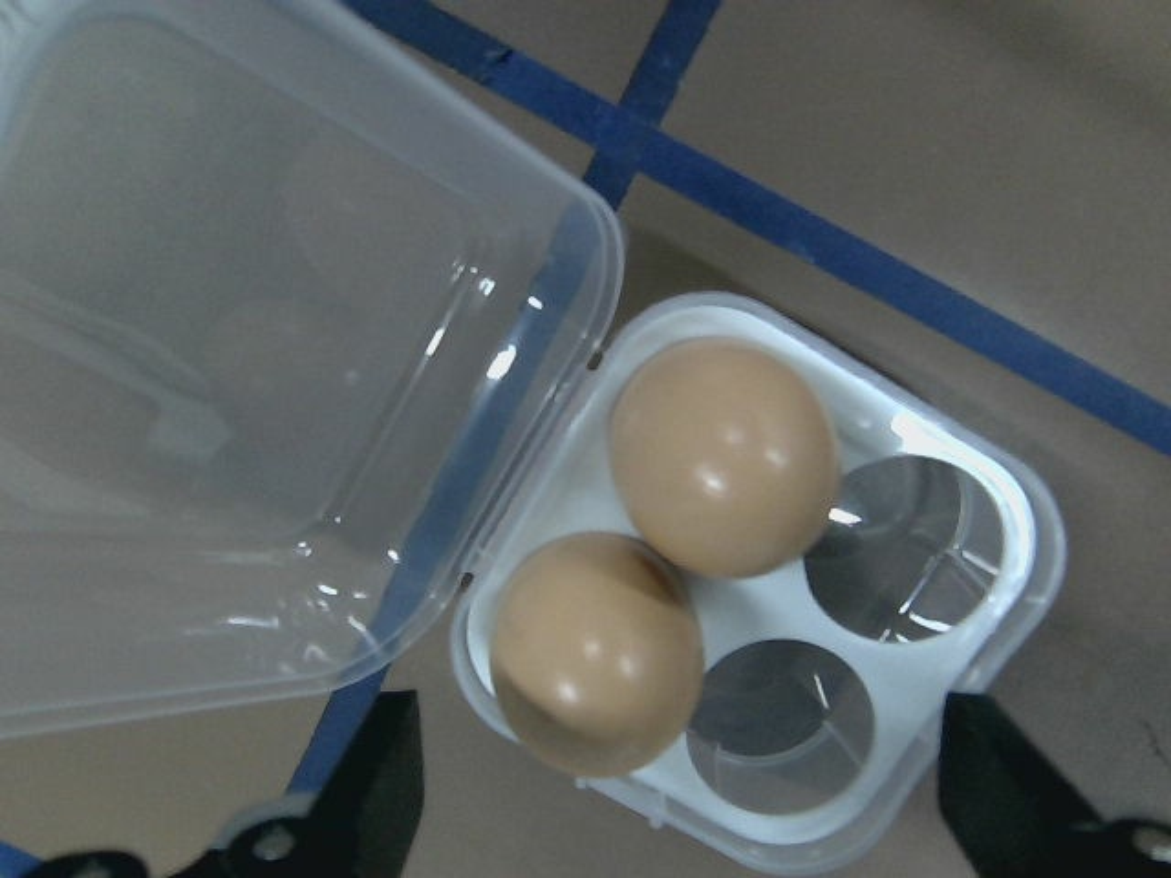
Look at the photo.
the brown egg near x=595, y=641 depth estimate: 14.9 cm
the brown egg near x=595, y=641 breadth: 4.0 cm
